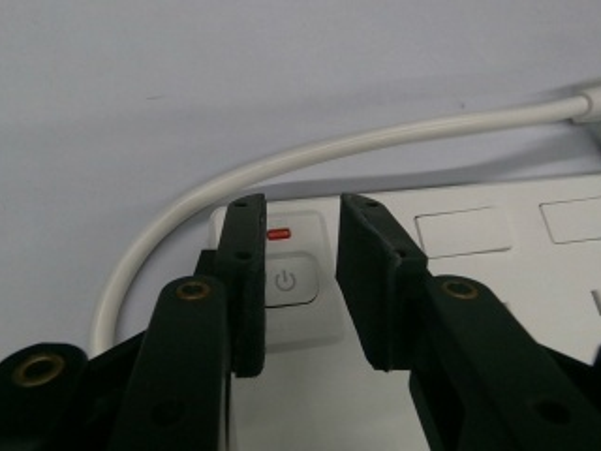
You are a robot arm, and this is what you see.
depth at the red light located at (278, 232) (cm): 11.7
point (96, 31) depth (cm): 16.2
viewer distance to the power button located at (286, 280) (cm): 11.3
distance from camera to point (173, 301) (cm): 6.9
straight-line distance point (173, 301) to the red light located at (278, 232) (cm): 5.2
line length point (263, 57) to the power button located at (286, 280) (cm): 10.4
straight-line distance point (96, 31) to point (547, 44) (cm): 20.4
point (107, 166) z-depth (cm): 14.3
